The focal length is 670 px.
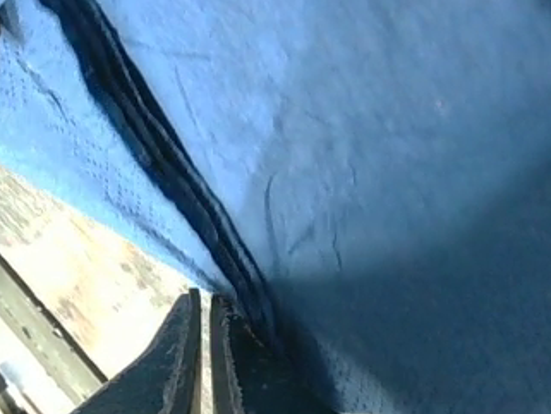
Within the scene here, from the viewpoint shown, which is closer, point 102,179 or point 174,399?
point 174,399

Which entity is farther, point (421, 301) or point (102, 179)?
point (102, 179)

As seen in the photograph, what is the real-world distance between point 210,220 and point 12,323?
13.44 inches

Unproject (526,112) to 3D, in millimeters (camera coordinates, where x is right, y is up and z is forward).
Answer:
(25, 9, 69)

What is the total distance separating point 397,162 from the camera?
0.279 feet

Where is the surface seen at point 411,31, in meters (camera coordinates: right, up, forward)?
(0.014, 0.018, 0.073)

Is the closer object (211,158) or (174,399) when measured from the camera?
(174,399)

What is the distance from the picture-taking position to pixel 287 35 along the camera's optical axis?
8.5 cm

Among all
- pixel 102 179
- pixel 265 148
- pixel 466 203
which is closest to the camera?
pixel 466 203

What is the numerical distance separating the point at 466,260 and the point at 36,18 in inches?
3.35

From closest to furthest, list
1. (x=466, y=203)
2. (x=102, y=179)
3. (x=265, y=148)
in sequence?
1. (x=466, y=203)
2. (x=265, y=148)
3. (x=102, y=179)

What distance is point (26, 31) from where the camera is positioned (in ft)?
0.407

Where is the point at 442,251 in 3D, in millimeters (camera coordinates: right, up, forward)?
(21, -6, 88)

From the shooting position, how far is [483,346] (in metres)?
0.094

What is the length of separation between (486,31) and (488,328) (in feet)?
0.137

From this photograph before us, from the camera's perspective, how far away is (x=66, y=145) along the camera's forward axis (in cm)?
14.0

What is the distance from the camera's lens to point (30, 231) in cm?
25.5

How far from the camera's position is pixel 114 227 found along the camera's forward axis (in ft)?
0.492

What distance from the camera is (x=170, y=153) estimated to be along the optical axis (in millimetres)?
124

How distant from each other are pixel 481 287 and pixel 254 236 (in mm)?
43

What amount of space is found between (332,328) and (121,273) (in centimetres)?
10.0

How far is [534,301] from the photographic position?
83 mm
